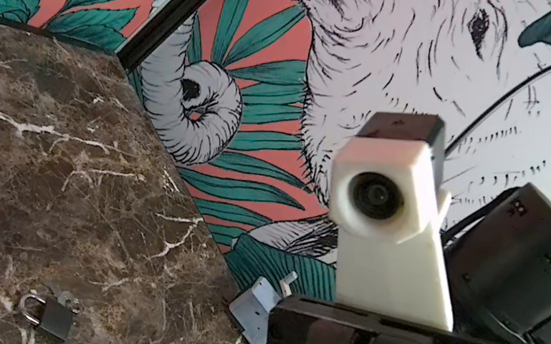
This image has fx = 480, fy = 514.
From where the picture was taken, the surface at (271, 69) is about eighty-one centimetres away.
The 3D distance between the surface at (88, 32) and the surface at (14, 269) comes to forty-seven centimetres.
The distance between the lens and the surface at (14, 269) is forty-three centimetres.
The image puts the surface at (369, 133) at a depth of nineteen centimetres.
